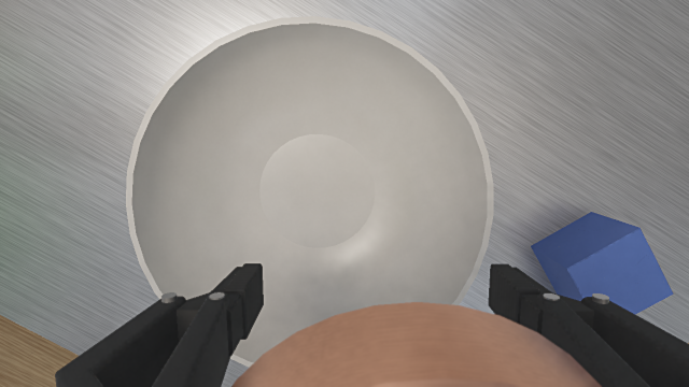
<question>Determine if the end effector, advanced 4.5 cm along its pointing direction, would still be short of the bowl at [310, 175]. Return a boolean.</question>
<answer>true</answer>
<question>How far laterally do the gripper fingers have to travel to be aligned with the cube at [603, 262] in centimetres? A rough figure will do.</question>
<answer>13 cm right</answer>
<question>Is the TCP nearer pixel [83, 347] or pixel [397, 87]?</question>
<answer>pixel [397, 87]</answer>
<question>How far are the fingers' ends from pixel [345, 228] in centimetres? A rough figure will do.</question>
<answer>10 cm</answer>
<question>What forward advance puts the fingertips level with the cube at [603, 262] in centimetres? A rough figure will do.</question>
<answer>6 cm</answer>
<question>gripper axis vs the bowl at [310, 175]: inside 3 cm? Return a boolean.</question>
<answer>false</answer>
